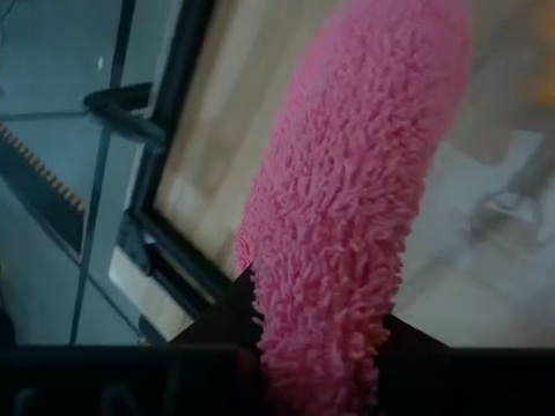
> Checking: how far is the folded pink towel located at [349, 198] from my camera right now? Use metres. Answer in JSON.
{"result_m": 0.070}
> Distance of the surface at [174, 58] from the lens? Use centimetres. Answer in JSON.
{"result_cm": 29.5}
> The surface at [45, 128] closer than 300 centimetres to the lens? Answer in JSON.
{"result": true}
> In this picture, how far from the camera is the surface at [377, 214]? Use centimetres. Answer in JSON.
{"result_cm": 7.0}
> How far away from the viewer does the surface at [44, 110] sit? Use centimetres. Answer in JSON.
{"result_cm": 198.0}
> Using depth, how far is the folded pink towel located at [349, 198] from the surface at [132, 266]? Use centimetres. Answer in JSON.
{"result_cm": 40.6}
